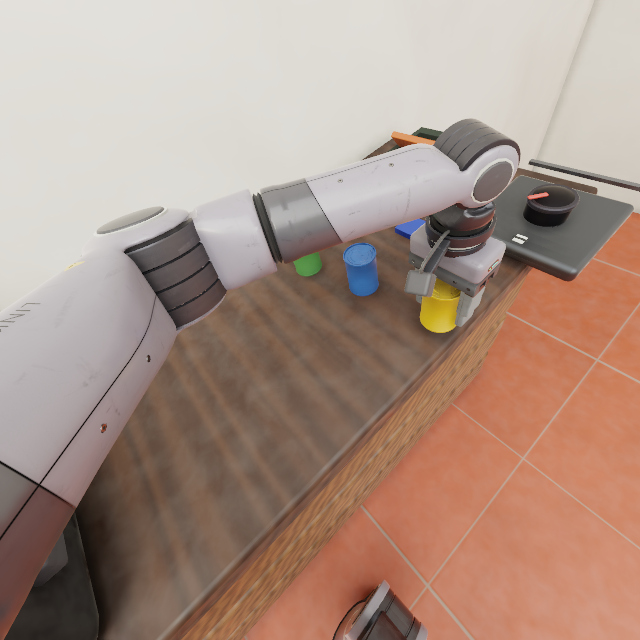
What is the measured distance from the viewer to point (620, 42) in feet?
3.917

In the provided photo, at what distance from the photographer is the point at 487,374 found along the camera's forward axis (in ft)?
3.931

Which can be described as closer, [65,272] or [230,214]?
[65,272]

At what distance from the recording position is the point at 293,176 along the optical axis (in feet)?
2.353

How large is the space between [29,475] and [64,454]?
0.040ft

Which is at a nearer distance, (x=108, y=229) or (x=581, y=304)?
(x=108, y=229)

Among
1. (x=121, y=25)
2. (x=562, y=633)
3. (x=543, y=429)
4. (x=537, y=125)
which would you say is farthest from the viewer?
(x=537, y=125)

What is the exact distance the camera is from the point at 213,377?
52.4cm

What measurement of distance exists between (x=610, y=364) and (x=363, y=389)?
1.220 meters

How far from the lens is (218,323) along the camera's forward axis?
59.4cm

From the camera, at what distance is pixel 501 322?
847 millimetres

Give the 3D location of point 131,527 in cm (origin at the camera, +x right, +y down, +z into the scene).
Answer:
(-25.7, 28.3, 41.2)

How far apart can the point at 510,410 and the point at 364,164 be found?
1.178 metres

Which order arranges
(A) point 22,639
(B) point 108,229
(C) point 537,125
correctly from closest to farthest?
(B) point 108,229
(A) point 22,639
(C) point 537,125

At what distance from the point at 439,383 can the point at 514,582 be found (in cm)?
65.9

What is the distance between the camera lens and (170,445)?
1.537ft

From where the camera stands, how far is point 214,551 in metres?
0.376

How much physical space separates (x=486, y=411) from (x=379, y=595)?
0.785m

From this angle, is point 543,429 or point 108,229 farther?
point 543,429

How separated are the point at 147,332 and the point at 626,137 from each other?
2059 millimetres

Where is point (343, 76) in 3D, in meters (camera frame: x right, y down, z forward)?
(0.052, -0.536, 0.664)

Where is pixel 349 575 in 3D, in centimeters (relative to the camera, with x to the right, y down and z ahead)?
(9.2, 79.3, 93.7)

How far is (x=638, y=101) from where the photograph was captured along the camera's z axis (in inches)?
49.50
